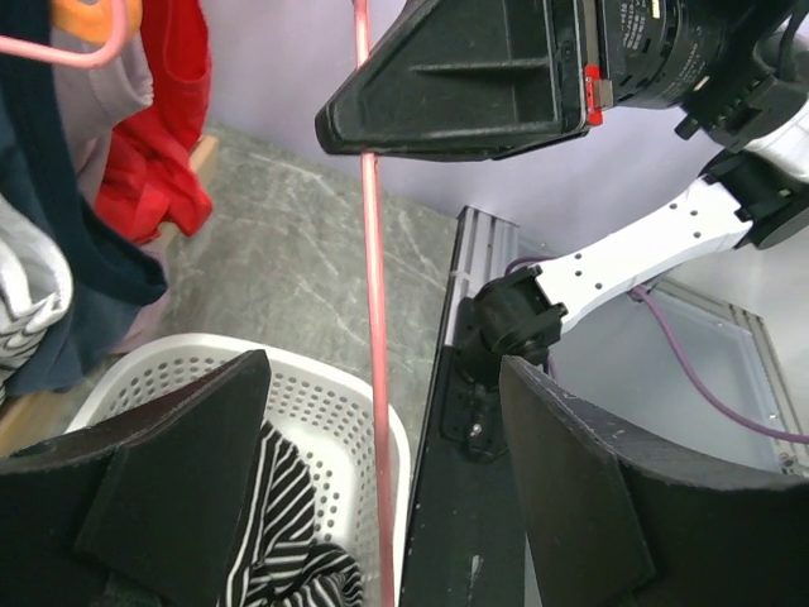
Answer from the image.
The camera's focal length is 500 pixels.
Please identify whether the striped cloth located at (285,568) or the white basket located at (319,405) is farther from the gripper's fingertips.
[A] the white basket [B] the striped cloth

A

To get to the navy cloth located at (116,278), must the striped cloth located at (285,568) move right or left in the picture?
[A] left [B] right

A

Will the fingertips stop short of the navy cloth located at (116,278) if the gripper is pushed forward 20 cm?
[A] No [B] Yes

A

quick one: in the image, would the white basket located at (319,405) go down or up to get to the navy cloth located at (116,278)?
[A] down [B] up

B

